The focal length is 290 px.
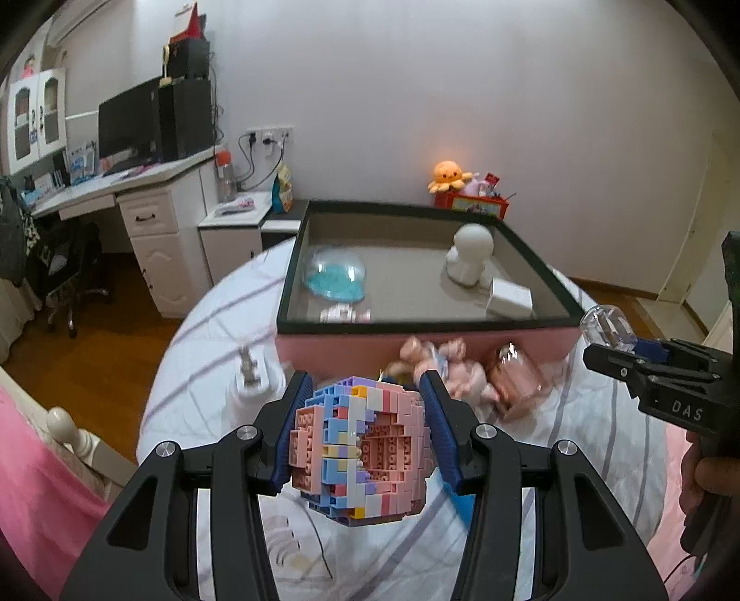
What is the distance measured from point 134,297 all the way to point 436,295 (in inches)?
69.41

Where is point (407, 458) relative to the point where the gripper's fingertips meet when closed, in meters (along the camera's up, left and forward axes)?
(-0.018, -0.015, -0.043)

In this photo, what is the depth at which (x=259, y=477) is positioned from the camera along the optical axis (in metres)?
0.062

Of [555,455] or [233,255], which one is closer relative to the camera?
[555,455]

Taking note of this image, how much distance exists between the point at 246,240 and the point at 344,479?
3.989 ft

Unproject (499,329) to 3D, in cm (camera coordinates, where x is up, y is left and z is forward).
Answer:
(-1.9, -10.4, 20.1)

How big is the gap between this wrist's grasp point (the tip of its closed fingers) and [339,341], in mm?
68

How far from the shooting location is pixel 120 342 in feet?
3.436

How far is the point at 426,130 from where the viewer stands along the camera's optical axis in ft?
3.881

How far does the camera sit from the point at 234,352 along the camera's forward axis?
22.8 centimetres

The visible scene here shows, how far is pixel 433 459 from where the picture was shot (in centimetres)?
9.4

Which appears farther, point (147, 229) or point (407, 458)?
point (147, 229)

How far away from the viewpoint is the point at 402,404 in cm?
9.6

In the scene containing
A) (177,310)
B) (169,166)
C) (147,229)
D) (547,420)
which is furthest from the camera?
(177,310)

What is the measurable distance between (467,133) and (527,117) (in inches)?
14.84

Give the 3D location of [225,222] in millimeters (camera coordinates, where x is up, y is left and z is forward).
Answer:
(351, 588, 1086)

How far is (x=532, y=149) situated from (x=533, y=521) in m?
1.667

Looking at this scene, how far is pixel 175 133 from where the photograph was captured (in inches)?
33.04

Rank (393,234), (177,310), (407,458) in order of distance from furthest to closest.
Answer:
(177,310) → (393,234) → (407,458)

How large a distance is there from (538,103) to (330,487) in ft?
5.699

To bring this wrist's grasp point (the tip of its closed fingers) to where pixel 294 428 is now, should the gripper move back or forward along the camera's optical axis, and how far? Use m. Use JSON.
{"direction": "back", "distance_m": 0.047}

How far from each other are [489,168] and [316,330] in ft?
4.919

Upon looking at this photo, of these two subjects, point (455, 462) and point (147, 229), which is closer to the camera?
point (455, 462)

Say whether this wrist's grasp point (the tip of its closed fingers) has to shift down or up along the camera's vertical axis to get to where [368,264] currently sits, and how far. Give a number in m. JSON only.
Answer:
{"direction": "up", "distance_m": 0.083}

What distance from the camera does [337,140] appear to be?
1.220m

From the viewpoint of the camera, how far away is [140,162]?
3.151 feet

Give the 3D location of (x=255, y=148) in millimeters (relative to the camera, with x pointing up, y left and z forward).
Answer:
(784, 542, 1206)
